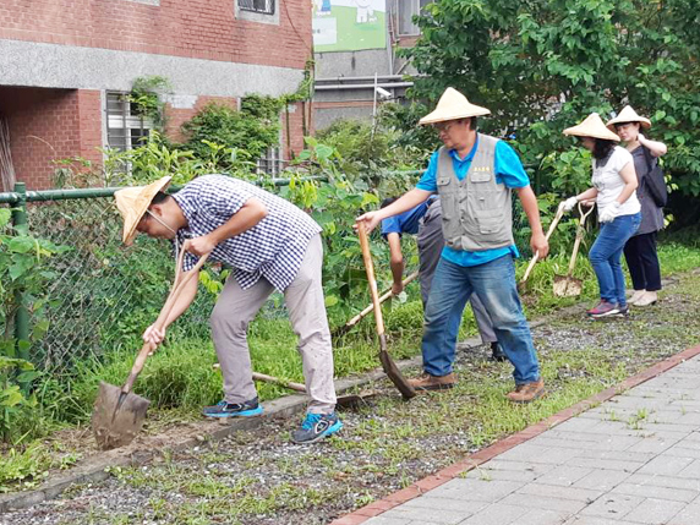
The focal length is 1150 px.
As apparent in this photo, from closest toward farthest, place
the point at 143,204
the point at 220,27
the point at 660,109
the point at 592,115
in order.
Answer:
the point at 143,204 < the point at 592,115 < the point at 660,109 < the point at 220,27

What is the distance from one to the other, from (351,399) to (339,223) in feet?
6.47

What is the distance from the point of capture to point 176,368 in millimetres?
6812

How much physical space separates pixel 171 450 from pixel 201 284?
80.8 inches

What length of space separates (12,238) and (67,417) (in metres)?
1.23

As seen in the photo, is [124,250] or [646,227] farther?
[646,227]

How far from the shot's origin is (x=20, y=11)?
46.6 ft

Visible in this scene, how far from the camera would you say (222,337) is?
20.7ft

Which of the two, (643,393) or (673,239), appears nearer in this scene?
(643,393)

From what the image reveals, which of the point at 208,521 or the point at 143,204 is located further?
the point at 143,204

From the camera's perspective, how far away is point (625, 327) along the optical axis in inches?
380

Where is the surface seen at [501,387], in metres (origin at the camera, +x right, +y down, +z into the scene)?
(0.97, 0.80, 7.39)

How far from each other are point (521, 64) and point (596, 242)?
14.9ft

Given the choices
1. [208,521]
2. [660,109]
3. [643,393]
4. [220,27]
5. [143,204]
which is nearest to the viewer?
[208,521]

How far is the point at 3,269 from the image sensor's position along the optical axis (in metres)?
5.74

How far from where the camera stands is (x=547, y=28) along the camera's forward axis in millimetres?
13475

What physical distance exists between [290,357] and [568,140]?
6911 millimetres

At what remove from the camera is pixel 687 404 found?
6814 mm

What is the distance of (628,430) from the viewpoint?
6.22m

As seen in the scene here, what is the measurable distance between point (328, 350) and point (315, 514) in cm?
140

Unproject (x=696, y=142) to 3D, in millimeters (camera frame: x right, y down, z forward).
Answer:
(4191, -1451, 14047)

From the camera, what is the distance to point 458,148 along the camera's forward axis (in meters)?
6.78

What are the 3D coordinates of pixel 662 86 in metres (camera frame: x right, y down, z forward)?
(3.80, -2.15, 14.12)
